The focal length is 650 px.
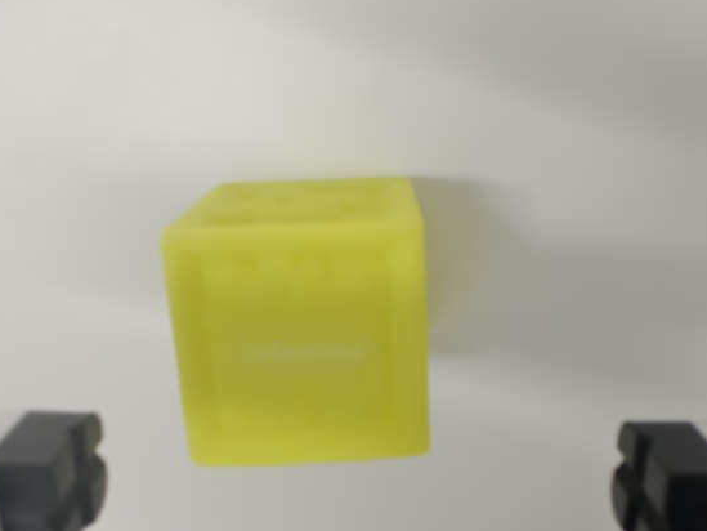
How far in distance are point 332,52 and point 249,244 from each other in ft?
0.212

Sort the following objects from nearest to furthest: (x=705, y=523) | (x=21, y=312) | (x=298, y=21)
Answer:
(x=705, y=523)
(x=298, y=21)
(x=21, y=312)

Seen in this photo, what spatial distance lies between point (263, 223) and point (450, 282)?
2.85 inches

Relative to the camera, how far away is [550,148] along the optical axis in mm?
177

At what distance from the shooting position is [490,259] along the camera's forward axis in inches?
7.35

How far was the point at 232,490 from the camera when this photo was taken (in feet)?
0.692

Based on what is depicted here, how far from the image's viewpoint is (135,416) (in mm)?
204

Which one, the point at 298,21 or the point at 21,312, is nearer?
the point at 298,21

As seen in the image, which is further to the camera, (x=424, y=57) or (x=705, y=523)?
(x=424, y=57)

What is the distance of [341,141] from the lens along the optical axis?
17.8cm

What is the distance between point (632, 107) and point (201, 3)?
0.116m

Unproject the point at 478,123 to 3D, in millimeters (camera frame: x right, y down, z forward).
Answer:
(34, -38, 176)

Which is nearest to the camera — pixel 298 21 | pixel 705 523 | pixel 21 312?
pixel 705 523

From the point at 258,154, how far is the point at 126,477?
112mm

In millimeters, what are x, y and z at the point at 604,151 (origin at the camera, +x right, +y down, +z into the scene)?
(68, -31, 177)

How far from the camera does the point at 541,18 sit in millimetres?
167

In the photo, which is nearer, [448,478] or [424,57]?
[424,57]

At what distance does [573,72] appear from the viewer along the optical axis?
17.1cm

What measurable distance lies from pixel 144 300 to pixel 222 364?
60mm

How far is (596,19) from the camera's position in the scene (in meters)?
0.167

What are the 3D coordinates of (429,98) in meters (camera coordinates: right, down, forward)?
(0.020, -0.045, 0.174)

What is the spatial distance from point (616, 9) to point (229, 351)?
0.421 ft

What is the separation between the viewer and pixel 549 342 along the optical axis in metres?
0.194
